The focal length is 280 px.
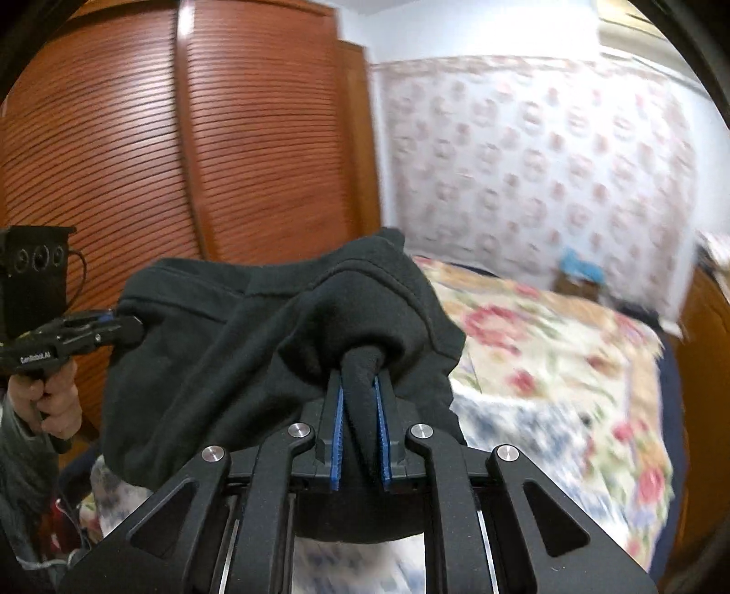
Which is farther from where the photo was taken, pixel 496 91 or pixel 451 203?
pixel 451 203

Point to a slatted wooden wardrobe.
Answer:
[137,137]

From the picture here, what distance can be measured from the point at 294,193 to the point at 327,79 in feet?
1.815

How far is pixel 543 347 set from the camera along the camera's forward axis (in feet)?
2.547

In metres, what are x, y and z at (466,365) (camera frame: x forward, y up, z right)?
(0.772, -0.178, 0.318)

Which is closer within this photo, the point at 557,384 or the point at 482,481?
the point at 482,481

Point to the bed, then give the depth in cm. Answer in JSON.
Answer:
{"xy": [570, 366], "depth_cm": 67.9}

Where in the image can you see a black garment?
[274, 347]

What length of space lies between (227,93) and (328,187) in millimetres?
591

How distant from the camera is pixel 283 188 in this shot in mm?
964

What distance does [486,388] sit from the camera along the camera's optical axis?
68.3 cm

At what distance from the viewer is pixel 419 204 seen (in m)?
2.059

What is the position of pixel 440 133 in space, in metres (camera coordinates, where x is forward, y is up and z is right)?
(1.663, 1.197, 0.585)

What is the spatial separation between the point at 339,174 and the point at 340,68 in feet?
1.740

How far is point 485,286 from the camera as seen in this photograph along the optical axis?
1.175 m

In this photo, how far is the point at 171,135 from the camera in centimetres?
60.5

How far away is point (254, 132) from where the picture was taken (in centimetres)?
79.5

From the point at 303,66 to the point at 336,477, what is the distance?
1.261m

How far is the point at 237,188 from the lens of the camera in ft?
2.700
